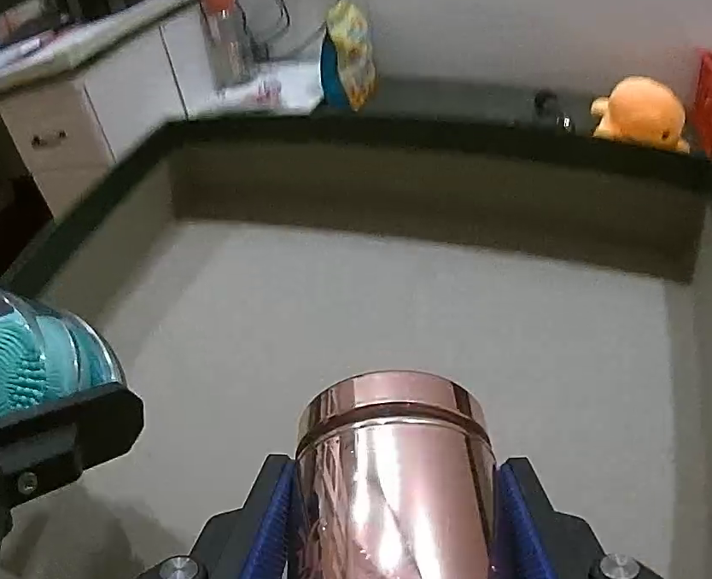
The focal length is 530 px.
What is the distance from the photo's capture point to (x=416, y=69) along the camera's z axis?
116.9 centimetres

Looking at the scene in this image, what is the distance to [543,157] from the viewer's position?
0.703 ft

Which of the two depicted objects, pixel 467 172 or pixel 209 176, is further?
pixel 209 176

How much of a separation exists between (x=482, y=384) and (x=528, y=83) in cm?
110.0

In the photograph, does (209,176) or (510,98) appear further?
(510,98)

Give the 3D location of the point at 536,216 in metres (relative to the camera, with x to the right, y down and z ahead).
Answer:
(0.081, -0.034, 0.227)

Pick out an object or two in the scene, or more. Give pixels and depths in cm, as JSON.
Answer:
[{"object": "box", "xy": [448, 352], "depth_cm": 19.7}, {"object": "jar", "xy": [397, 505], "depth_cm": 9.0}]

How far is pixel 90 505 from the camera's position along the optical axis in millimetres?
168

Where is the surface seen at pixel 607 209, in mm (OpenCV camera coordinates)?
(110, -37, 212)

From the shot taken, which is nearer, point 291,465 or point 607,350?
point 291,465

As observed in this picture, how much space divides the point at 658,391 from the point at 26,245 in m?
2.074

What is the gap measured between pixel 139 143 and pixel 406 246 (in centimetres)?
15.1

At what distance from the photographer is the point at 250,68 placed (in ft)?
3.945

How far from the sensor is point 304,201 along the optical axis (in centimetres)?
26.8

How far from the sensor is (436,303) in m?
0.216

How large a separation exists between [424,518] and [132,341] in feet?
0.595

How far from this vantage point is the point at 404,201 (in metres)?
0.248

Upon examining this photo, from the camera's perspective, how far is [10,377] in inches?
4.41
